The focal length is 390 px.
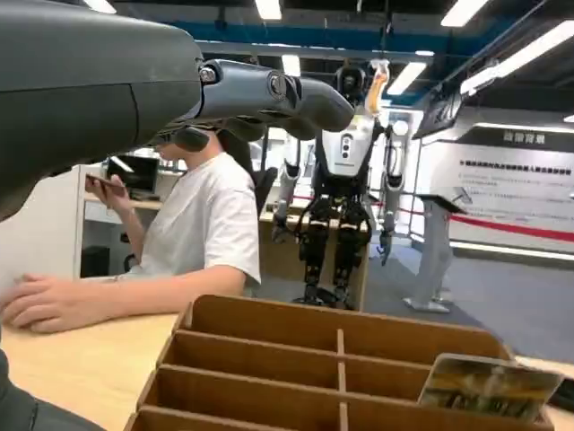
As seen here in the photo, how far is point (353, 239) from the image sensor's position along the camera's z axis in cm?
198.8

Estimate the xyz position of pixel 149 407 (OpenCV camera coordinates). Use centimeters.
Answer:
(-6.1, 8.5, 16.4)

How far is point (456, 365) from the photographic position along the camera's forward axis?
164mm

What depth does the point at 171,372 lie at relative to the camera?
183mm

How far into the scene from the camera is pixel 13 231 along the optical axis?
484mm

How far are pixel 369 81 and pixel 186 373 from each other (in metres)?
1.85

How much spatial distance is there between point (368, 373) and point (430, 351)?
0.04 m

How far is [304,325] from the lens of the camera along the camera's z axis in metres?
0.22

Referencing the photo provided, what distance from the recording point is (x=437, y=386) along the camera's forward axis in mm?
171

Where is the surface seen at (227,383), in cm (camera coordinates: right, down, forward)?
(-2.9, 8.0, 18.1)

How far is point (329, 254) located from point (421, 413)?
1.90 metres

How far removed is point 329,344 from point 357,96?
1778 millimetres

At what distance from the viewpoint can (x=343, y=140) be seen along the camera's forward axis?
1.82 metres

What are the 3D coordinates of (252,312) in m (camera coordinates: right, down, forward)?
(-0.021, 0.057, 0.225)

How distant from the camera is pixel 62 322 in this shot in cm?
45.0

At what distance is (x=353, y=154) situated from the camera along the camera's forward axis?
6.001 feet
